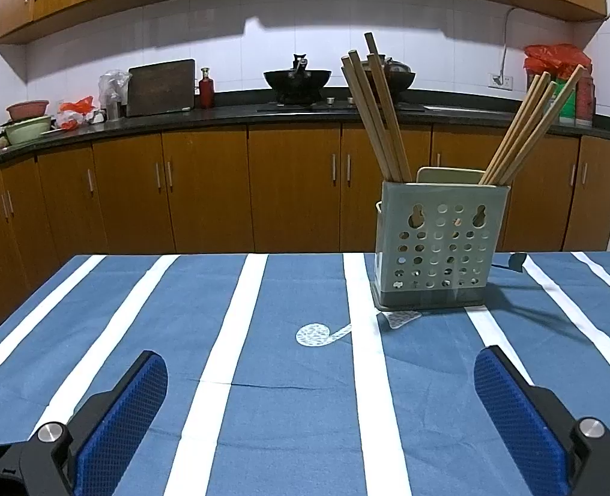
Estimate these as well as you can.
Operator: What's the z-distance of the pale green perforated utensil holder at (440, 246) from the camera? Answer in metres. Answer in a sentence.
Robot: Its depth is about 0.36 m.
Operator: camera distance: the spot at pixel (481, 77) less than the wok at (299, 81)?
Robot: no
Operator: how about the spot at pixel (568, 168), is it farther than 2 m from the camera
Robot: no
